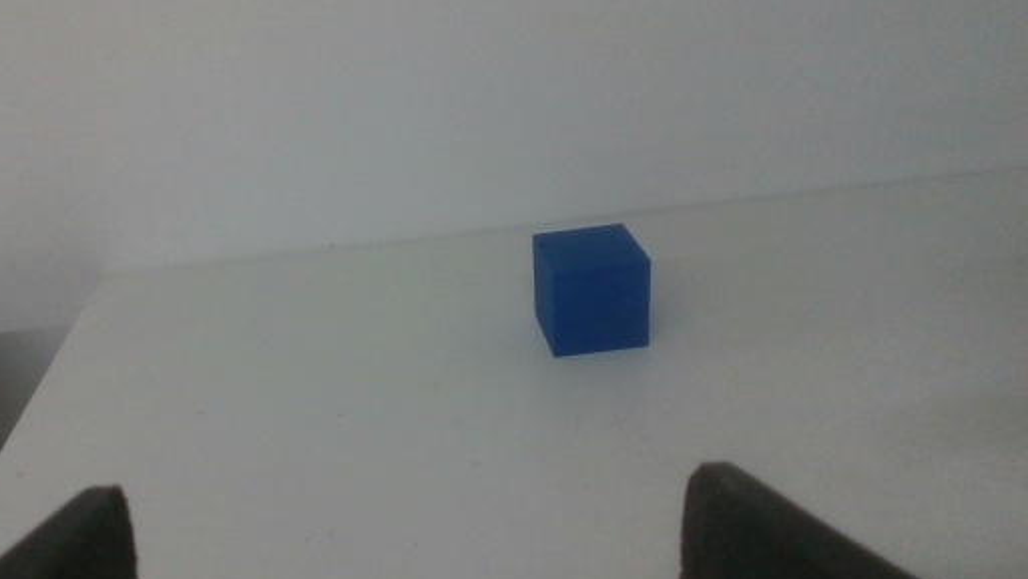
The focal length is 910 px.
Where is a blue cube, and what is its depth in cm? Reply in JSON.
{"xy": [593, 268], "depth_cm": 46.1}
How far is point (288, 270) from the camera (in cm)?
64.9
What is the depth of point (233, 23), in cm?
58.4
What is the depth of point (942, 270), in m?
0.522
